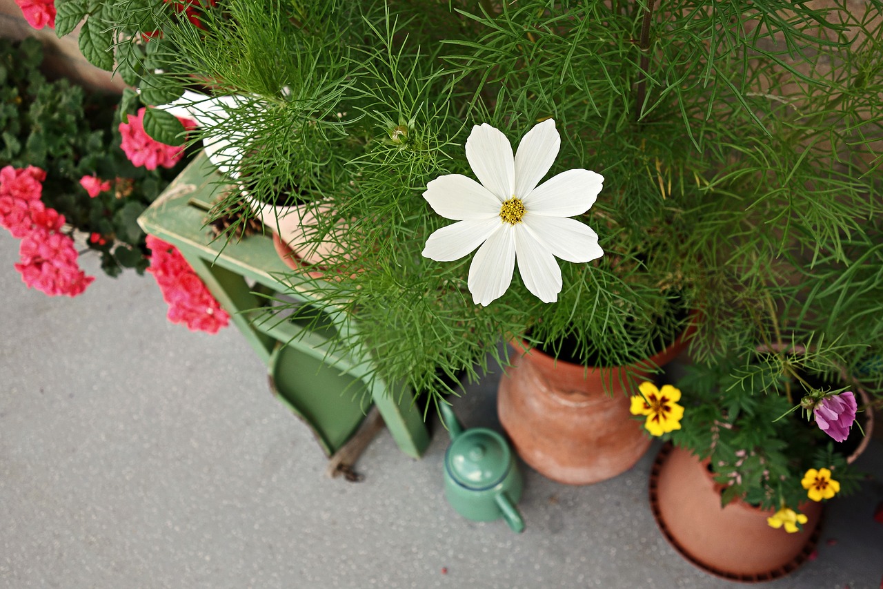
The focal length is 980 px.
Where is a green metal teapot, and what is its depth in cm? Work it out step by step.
Location: (481, 474)
Opposite edges: (445, 404), (517, 532)
Apparent span = √((517 - 445)² + (532 - 404)²) = 147 px
Physical span ≈ 20.5 cm
Distance from the camera = focal length × physical span / apparent span = 980 × 20.5 / 147 = 136.7 cm
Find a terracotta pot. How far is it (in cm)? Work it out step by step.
Location: (573, 416)
Opposite edges: (497, 405), (640, 425)
Apparent span = √((640 - 497)² + (425 - 405)²) = 144 px
Physical span ≈ 19.4 cm
Distance from the camera = focal length × physical span / apparent span = 980 × 19.4 / 144 = 132.0 cm
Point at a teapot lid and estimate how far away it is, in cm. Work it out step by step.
Location: (479, 458)
Opposite edges: (445, 466), (510, 451)
Apparent span = √((510 - 445)² + (466 - 451)²) = 67 px
Physical span ≈ 9.4 cm
Distance from the camera = focal length × physical span / apparent span = 980 × 9.4 / 67 = 137.5 cm
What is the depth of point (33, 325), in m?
1.74
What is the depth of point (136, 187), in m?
1.49
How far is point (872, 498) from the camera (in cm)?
139.2
